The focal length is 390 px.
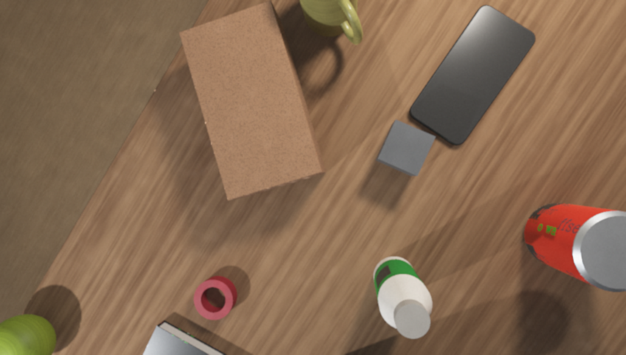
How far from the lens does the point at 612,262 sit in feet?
1.141

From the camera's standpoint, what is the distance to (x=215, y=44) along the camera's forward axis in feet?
1.390

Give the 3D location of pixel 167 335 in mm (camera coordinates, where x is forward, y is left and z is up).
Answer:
(485, 183, -199)

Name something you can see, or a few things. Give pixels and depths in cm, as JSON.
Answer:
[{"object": "bottle", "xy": [402, 297], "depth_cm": 35.3}, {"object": "cube", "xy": [405, 148], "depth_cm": 42.7}, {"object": "box", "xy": [252, 101], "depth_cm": 42.0}, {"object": "phone", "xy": [472, 75], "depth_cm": 45.7}]

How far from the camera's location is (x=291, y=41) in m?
0.487

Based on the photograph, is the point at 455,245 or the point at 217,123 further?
the point at 455,245

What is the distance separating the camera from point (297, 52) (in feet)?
1.596

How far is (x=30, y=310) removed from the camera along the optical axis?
1.724 ft

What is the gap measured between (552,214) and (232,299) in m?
0.379

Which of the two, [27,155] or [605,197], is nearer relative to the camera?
[605,197]

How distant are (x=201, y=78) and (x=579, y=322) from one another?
0.520 metres

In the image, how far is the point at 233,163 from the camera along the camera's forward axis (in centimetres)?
42.2

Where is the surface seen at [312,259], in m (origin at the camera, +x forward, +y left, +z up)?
(0.486, 0.000, -0.104)

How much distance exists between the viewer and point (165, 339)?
1.593 ft

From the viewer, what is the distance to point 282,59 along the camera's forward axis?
16.39 inches

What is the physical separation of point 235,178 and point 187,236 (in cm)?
13.5

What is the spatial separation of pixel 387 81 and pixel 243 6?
0.682 feet

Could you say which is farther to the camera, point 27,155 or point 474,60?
point 27,155
